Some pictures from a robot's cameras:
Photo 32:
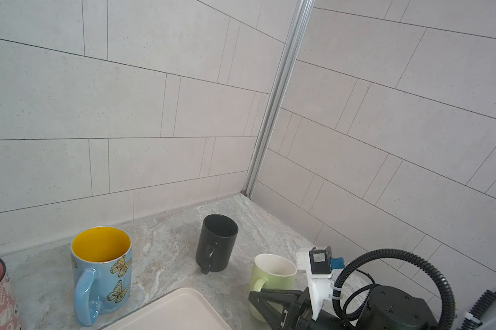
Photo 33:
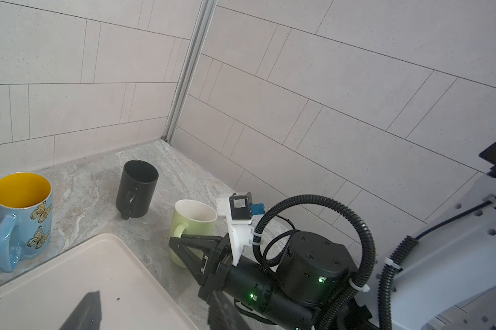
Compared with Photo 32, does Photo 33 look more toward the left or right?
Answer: Right
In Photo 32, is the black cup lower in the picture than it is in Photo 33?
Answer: Yes
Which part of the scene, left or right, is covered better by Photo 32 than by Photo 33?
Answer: Left
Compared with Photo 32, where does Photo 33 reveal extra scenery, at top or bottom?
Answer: Bottom
